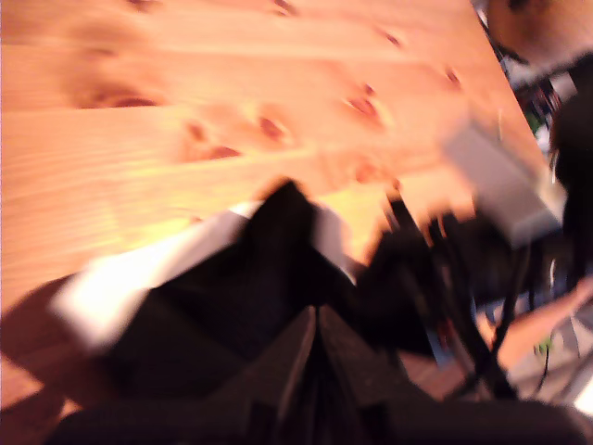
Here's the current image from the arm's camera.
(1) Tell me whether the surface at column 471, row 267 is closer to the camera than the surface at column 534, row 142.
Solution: Yes
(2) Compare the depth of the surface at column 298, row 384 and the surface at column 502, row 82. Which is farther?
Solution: The surface at column 502, row 82
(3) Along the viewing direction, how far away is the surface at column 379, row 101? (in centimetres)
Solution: 47.1 cm
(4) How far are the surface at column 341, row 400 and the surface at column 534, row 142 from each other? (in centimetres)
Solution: 69.0 cm
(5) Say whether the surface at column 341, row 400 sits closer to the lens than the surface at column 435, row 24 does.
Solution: Yes
